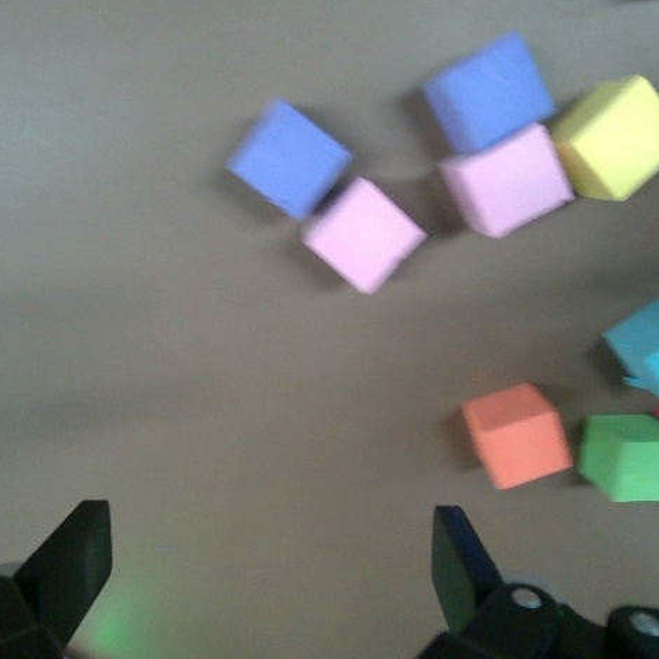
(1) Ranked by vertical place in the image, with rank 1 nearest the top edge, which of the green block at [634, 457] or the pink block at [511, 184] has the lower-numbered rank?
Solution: the pink block
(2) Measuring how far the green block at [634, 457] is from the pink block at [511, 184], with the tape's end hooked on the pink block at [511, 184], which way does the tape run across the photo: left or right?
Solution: right
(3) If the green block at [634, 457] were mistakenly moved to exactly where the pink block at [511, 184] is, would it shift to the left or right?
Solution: left
